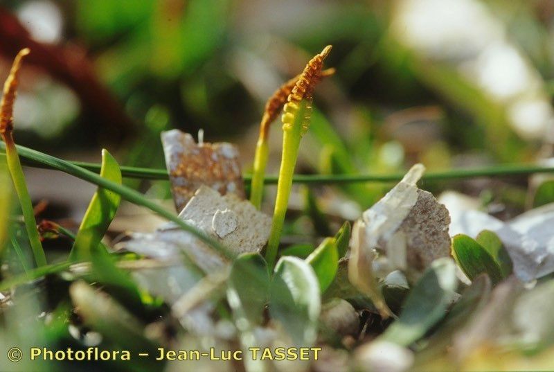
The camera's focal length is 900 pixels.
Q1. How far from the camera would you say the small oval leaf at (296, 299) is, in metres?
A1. 0.11 metres.

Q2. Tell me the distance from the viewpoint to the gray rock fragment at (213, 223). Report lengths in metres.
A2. 0.13 metres, roughly.

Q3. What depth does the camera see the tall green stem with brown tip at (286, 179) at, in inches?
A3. The camera is 5 inches from the tall green stem with brown tip at (286, 179).

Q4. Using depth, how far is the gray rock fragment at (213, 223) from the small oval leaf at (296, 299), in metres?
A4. Roughly 0.02 metres.

